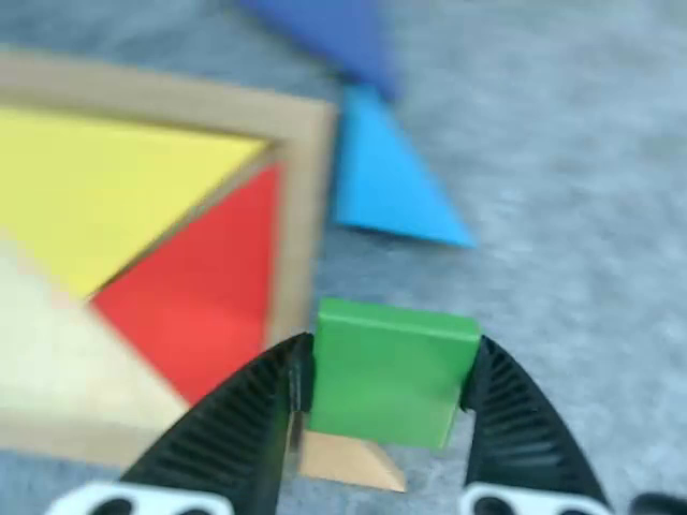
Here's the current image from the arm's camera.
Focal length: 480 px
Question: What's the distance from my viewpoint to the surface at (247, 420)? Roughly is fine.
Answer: 9 cm, roughly.

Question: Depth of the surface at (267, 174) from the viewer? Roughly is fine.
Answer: Estimated at 12 cm.

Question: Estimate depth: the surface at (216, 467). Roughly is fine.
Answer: Somewhere near 8 cm.

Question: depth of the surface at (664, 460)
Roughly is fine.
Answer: Depth: 15 cm.

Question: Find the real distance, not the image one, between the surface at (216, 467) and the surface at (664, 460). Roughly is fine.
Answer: The distance is about 14 cm.

